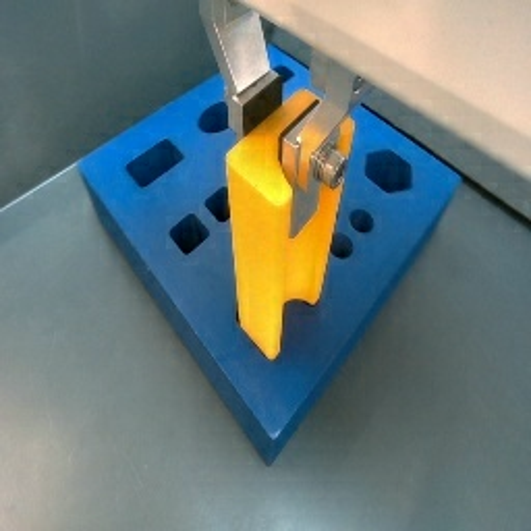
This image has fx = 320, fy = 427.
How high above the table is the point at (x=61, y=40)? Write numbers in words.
Eight centimetres.
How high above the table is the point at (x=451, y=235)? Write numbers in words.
Zero centimetres.
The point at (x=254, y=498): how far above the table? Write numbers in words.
Zero centimetres.
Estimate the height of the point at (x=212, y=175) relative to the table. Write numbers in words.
Five centimetres.
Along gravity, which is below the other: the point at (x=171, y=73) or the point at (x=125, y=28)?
The point at (x=171, y=73).
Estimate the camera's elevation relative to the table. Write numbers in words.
Twenty-three centimetres.
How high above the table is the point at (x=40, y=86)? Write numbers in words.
Six centimetres.
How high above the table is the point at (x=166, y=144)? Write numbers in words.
Five centimetres.
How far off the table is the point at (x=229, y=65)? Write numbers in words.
Seventeen centimetres.
